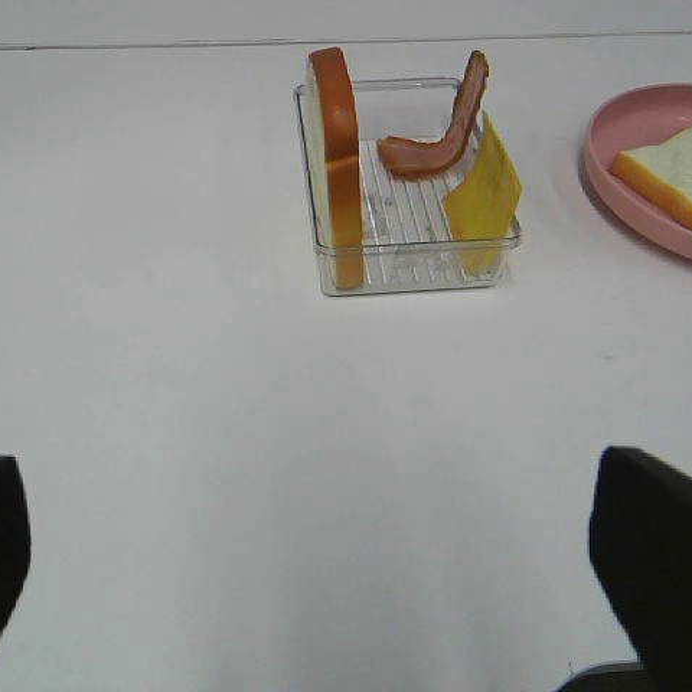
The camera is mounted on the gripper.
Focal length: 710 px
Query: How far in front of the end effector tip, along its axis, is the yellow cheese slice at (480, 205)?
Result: approx. 0.390 m
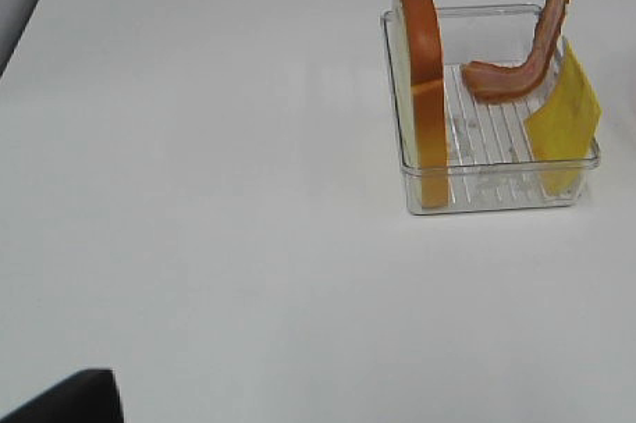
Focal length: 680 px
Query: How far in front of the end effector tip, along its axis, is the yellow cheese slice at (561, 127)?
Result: approx. 0.392 m
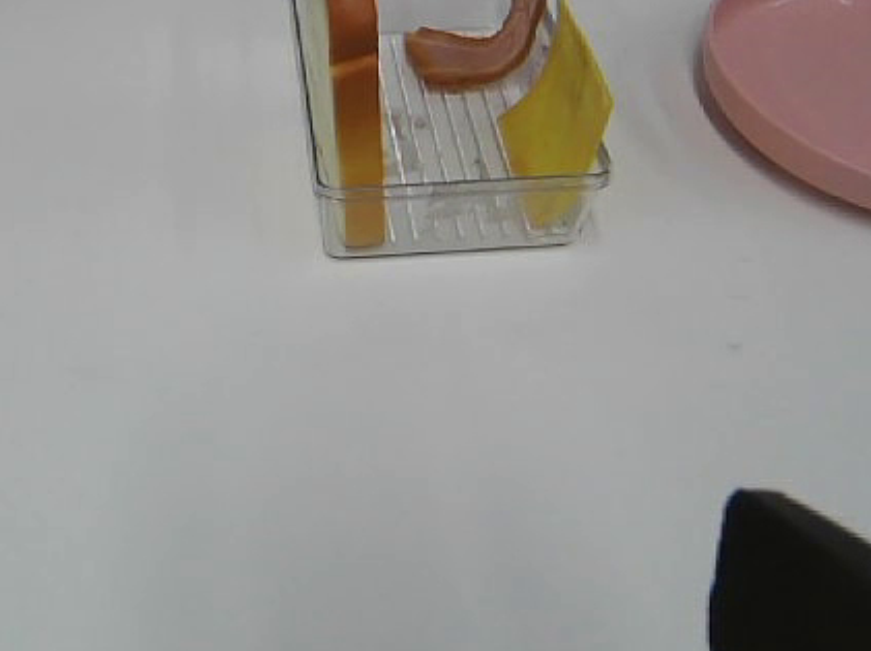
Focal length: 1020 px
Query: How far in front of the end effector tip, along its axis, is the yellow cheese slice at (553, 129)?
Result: approx. 0.391 m
